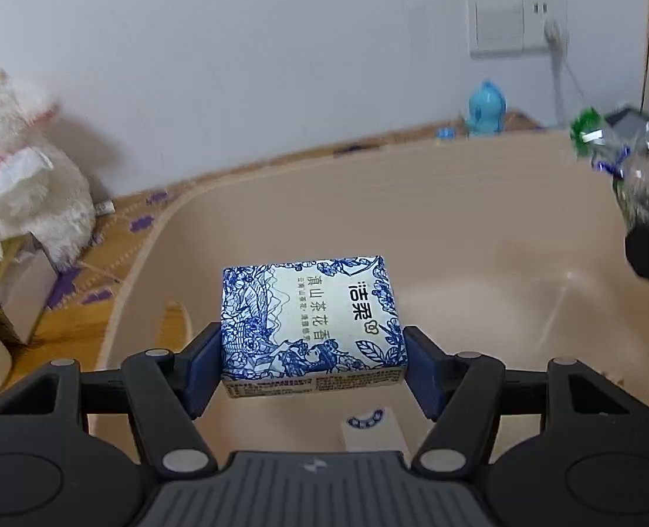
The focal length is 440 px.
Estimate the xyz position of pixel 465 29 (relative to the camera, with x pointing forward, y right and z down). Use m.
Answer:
(0.491, 0.186, -0.302)

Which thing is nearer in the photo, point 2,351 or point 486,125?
point 2,351

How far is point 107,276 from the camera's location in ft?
1.30

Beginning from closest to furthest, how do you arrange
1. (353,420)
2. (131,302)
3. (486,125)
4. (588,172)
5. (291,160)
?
(131,302)
(353,420)
(588,172)
(486,125)
(291,160)

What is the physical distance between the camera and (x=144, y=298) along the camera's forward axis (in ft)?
0.65

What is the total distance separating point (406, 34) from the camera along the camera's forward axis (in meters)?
0.48

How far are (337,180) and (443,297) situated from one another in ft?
0.39

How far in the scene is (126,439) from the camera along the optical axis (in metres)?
0.14

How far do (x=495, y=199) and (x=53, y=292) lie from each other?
0.41 m

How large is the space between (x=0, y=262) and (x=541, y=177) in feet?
1.49

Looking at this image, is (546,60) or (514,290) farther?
(546,60)

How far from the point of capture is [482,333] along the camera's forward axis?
285 millimetres

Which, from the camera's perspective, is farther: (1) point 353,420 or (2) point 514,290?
(2) point 514,290

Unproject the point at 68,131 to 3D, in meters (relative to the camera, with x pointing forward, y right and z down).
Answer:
(0.452, -0.313, -0.156)

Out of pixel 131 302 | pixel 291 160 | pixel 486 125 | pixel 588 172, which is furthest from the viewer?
pixel 291 160

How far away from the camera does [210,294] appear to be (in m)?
0.27

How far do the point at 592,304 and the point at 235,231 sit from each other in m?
0.26

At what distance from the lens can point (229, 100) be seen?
486 millimetres

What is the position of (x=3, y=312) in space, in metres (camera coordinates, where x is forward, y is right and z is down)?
(0.307, -0.279, 0.049)

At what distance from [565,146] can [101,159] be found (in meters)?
0.50

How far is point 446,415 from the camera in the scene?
0.252 feet

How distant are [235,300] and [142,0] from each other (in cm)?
41.3

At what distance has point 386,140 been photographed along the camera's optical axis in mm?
542
